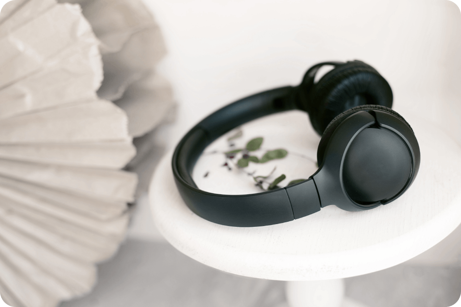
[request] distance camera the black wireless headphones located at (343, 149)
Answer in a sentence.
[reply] The black wireless headphones located at (343, 149) has a depth from the camera of 327 millimetres.
